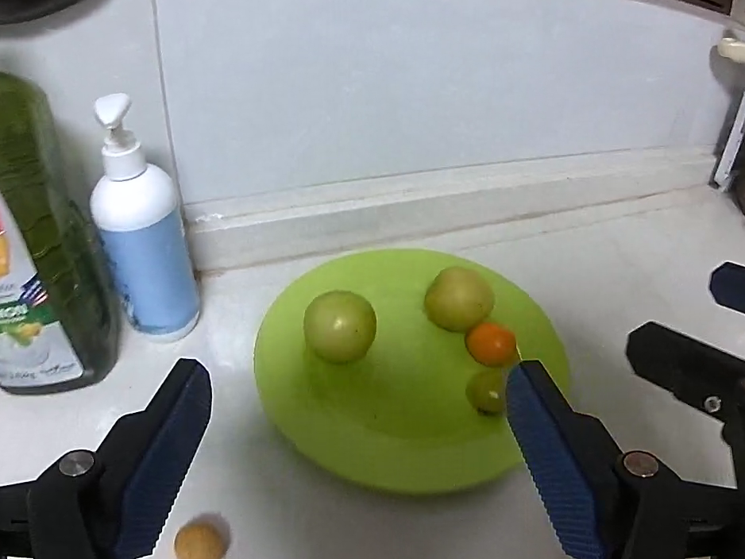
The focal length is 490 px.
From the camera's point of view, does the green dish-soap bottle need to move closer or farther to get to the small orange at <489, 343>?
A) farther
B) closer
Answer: A)
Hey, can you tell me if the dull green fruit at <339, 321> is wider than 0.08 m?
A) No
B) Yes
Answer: A)
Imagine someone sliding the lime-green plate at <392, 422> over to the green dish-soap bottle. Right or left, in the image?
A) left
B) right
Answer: A)
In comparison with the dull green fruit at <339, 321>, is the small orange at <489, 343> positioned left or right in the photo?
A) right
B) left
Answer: A)
